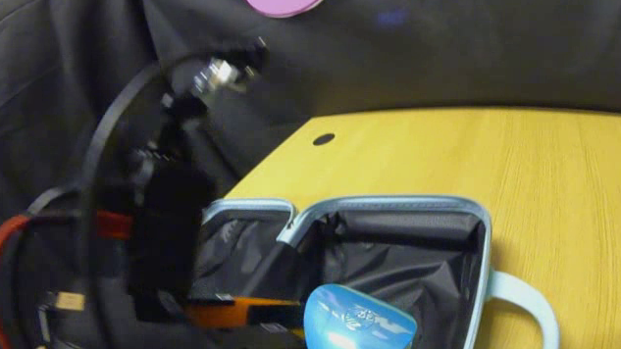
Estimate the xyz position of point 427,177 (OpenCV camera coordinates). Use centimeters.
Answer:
(19.0, 0.3, 49.5)

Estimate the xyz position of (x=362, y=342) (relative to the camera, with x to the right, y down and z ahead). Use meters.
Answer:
(0.014, 0.057, 0.082)

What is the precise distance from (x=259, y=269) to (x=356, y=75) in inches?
21.11

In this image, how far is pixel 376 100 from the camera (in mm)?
718

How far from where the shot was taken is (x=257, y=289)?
0.325m

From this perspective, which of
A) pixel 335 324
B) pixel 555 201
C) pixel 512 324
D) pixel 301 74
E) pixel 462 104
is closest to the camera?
pixel 335 324

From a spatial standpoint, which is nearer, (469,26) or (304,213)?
(304,213)

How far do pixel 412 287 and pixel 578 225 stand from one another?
0.240 meters

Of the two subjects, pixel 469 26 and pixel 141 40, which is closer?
pixel 469 26

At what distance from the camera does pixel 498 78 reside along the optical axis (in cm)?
53.7

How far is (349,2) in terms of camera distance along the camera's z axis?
556 millimetres

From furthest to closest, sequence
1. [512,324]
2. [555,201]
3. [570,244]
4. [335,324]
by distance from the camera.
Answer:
[555,201] → [570,244] → [512,324] → [335,324]

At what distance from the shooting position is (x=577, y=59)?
406mm

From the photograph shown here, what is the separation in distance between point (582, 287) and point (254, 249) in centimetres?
44.5

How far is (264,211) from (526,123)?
52.3 centimetres

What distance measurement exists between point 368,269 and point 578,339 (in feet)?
0.879

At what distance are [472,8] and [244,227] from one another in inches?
24.30

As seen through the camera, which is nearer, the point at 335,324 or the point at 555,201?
the point at 335,324

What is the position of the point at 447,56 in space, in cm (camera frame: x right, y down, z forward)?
(26.2, -28.5, 56.3)

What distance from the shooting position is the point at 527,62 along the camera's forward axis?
47.7 cm

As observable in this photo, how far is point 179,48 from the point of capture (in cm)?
81.8

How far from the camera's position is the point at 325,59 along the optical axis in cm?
67.8

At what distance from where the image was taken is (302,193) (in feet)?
1.961
